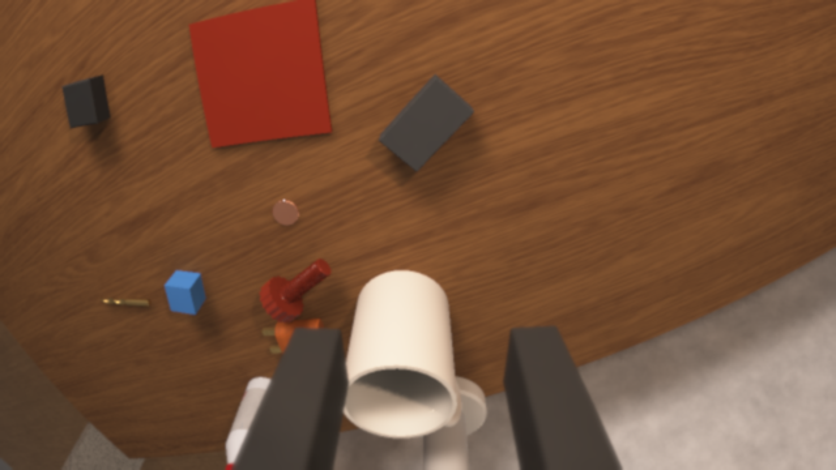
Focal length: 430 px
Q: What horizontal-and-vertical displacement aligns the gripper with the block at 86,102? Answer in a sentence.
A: The alignment correction needed for the block at 86,102 in the end effector's frame is 265 mm left and 36 mm up.
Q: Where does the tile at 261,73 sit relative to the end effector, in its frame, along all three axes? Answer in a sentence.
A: The displacement from the fingertips to the tile at 261,73 in the end-effector frame is 113 mm left, 37 mm up and 234 mm forward.
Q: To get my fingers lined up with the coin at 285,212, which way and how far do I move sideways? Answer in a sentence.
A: The lateral shift required before the jaws line up with the coin at 285,212 is 108 mm left.
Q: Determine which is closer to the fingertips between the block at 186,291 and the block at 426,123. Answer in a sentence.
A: Of the block at 186,291 and the block at 426,123, the one with less distance to the fingertips is the block at 426,123.
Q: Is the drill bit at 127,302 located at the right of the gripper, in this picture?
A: nope
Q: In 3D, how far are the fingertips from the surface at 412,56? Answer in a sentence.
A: Right now, the surface at 412,56 is 243 mm from the gripper tips.
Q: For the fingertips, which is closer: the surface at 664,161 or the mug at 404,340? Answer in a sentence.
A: Of the two candidates, the surface at 664,161 and the mug at 404,340, the one nearest the TCP is the mug at 404,340.
